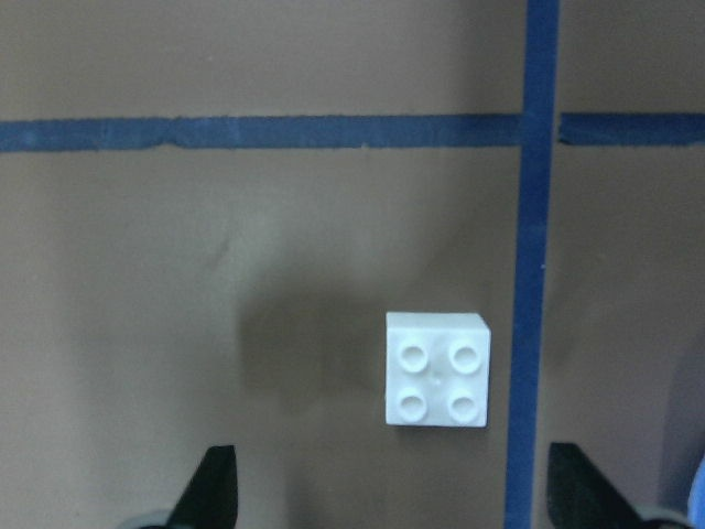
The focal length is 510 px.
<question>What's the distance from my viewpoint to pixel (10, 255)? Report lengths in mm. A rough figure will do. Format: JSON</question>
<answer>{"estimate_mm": 173}</answer>
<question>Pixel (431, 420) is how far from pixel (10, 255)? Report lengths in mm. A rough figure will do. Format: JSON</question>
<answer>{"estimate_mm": 150}</answer>
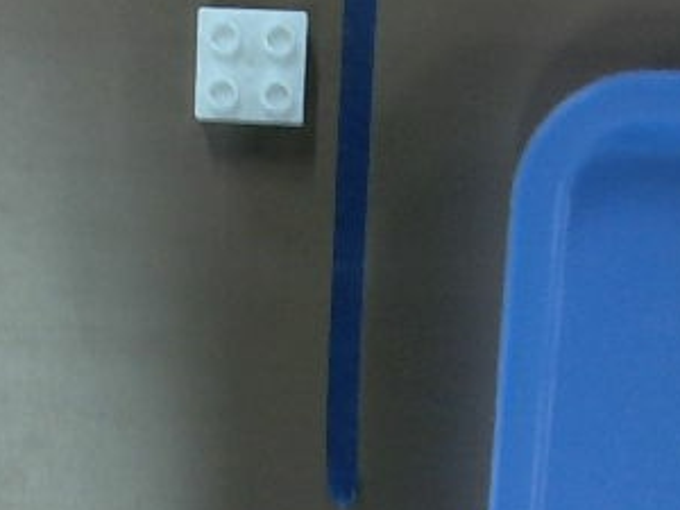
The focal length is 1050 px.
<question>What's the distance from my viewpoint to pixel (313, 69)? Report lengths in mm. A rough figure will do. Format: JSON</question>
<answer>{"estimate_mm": 322}</answer>
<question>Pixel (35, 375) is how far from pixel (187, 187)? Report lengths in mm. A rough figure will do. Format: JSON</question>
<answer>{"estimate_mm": 79}</answer>
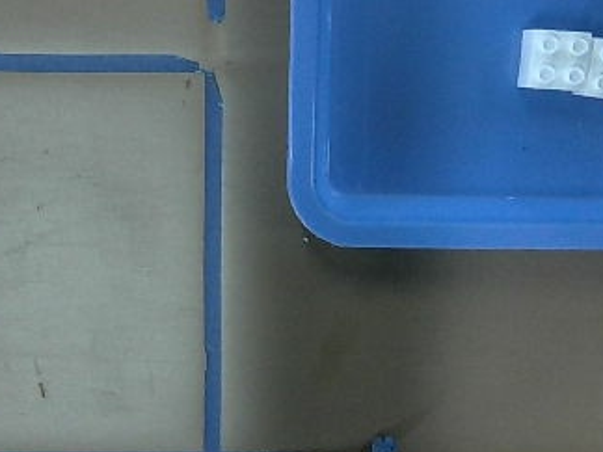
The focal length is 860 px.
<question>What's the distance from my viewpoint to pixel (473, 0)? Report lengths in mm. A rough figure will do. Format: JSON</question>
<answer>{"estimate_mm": 487}</answer>
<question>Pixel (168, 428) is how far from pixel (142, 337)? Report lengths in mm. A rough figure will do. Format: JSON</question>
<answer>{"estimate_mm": 60}</answer>
